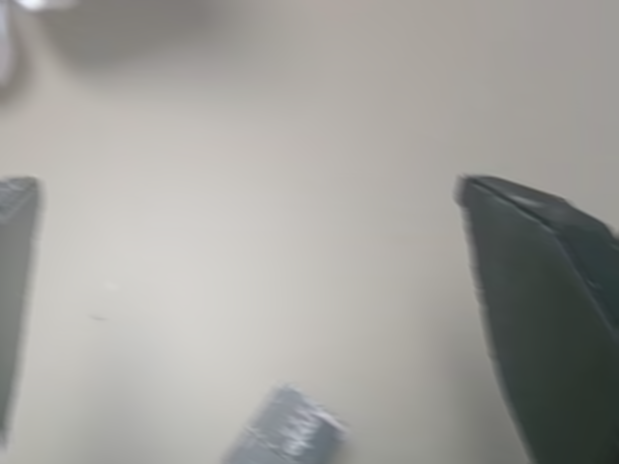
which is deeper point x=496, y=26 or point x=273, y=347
point x=496, y=26
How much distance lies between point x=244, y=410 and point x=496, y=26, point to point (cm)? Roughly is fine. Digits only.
13
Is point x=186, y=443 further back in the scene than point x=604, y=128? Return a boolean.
false
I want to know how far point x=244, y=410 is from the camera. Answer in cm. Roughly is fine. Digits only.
16
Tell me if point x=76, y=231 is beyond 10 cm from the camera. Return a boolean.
true
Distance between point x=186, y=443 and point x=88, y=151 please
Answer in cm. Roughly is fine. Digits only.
7
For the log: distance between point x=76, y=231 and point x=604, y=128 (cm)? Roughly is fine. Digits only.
14
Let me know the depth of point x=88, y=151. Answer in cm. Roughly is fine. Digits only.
17
